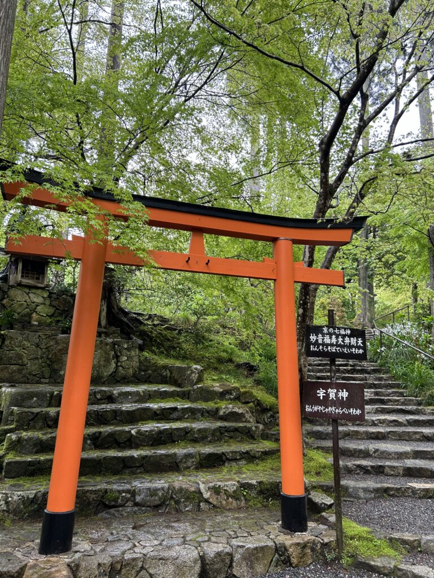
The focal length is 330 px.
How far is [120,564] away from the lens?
280 cm

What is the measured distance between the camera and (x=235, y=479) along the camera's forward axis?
4.13m

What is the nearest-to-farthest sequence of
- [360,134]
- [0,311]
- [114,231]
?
1. [114,231]
2. [360,134]
3. [0,311]

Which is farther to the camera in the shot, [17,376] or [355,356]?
[17,376]

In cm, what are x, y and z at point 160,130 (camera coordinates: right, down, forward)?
(-94, -262, 542)

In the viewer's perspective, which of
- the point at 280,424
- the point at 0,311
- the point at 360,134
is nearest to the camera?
the point at 280,424

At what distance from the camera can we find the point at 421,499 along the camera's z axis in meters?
4.49

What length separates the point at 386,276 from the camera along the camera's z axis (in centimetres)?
1509

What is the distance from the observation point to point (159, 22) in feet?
21.2

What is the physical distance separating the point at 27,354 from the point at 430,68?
883 cm

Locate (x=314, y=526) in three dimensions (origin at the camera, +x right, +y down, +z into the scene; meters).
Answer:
(1.07, 2.61, 3.61)

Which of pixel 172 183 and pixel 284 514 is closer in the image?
pixel 284 514

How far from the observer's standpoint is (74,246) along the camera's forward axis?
12.0ft

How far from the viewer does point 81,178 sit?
3662mm

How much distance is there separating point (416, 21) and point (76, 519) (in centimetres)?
913

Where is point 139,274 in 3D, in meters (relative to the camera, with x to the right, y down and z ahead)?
(-1.96, -0.38, 8.29)

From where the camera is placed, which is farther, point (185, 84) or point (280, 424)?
point (185, 84)

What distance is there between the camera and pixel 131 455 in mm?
4230

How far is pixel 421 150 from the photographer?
5.82 m

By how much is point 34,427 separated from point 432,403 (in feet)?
25.1

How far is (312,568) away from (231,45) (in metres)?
7.03

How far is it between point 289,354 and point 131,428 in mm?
2514

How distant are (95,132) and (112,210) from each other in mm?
2485
